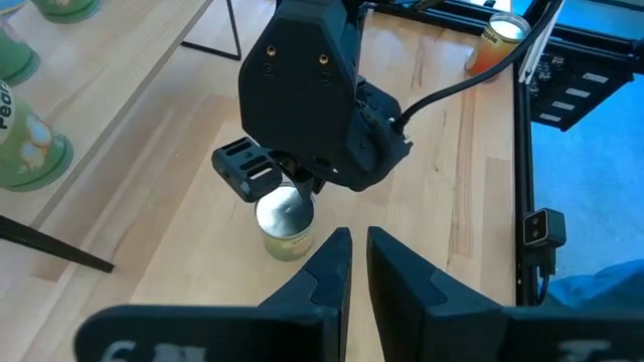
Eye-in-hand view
<question>Suppose the green-label can @ (18,56) is slid to the right in the camera's view while the gripper stays still. Relative to the gripper, is the green-label can @ (18,56) moving toward it or away from it?
(1) toward it
(2) away from it</question>
<answer>1</answer>
<question>For someone being photographed and looking back at this camera, is the green can @ (36,151) on their left or right?
(1) left
(2) right</question>
<answer>2</answer>
<question>To set a cup down right next to the green-label can @ (18,56), which side of the image should it go on, left or right?
(1) left
(2) right</question>
<answer>1</answer>
